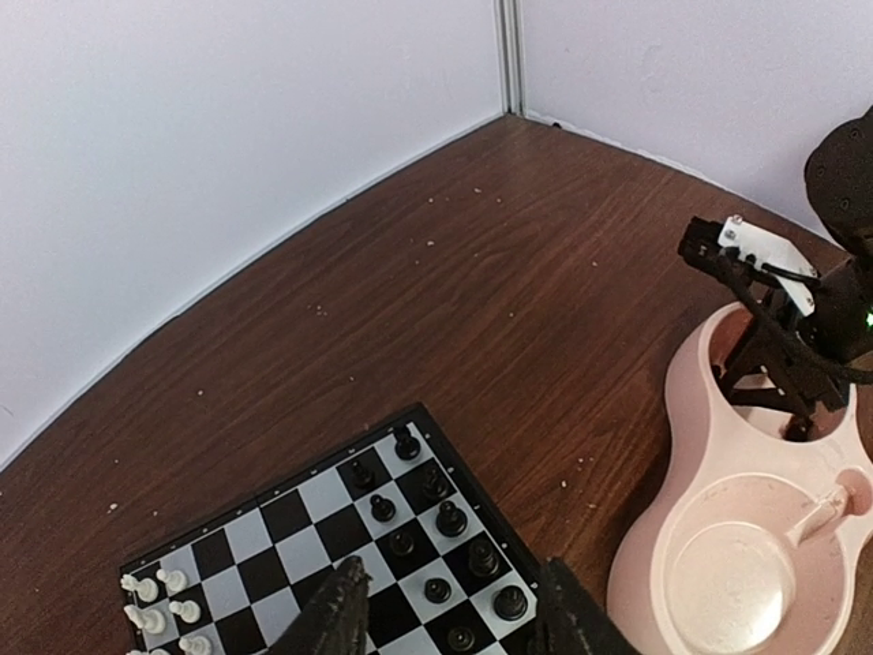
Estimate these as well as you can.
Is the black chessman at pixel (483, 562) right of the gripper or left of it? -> right
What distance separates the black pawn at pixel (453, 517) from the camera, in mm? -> 265
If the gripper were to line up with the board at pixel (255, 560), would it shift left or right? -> left
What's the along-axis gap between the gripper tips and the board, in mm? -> 118
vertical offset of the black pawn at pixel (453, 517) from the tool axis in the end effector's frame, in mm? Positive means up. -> -121
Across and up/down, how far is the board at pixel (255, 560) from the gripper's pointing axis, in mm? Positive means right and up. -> (-133, -158)
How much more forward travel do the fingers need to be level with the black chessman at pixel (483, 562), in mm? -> 105
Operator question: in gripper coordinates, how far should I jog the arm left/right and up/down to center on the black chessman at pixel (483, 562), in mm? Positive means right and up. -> (17, -130)
